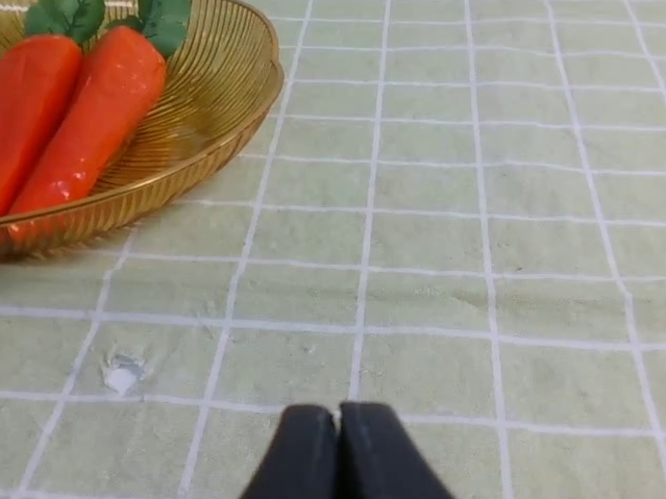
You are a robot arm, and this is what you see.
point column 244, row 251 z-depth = 37.4 cm
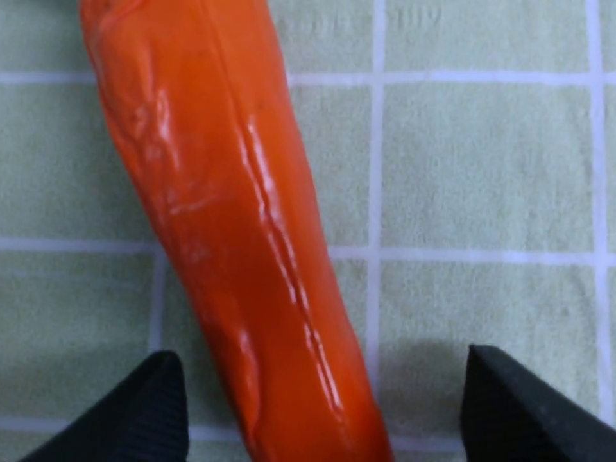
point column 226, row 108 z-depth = 9.5 cm
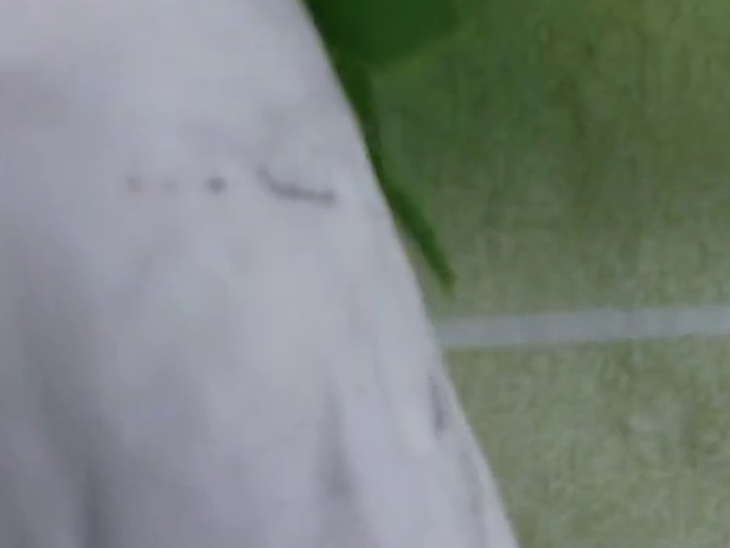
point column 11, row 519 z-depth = 7.6 cm
